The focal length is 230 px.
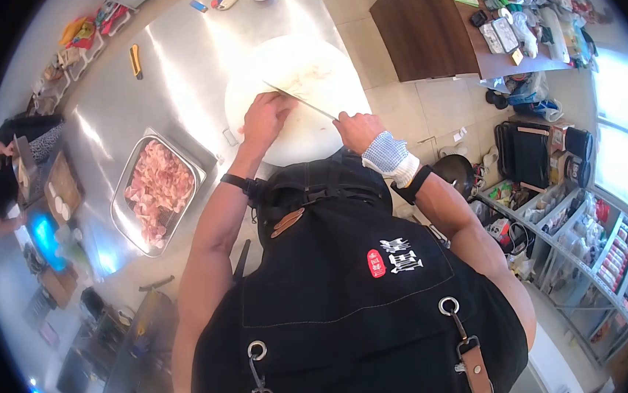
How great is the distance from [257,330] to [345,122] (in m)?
0.41

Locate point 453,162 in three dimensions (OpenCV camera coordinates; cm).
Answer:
(103.9, -26.7, 144.8)

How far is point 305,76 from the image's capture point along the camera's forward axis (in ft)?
1.73

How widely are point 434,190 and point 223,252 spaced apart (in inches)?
16.79

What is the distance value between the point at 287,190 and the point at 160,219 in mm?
495

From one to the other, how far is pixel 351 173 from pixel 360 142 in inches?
3.08

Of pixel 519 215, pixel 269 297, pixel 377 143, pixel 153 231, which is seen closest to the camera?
pixel 269 297

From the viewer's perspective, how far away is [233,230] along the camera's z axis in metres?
0.43

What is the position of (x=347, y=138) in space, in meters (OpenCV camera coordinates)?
(0.069, -0.123, 0.468)

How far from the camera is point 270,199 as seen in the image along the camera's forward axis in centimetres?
48.5

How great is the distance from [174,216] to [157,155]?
223 millimetres

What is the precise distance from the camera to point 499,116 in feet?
4.33

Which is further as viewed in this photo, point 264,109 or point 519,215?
point 519,215

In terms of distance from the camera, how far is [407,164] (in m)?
0.42

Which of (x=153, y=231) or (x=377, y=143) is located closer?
(x=377, y=143)

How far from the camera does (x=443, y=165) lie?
57.75 inches

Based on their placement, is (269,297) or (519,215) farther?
(519,215)

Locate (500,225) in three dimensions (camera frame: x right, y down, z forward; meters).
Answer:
(1.269, 0.180, 1.149)

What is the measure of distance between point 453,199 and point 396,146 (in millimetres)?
155

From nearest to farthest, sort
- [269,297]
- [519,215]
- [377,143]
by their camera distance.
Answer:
[269,297], [377,143], [519,215]

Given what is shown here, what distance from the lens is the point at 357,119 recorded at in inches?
17.41

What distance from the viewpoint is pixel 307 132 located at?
0.59m

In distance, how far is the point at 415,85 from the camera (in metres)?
1.27
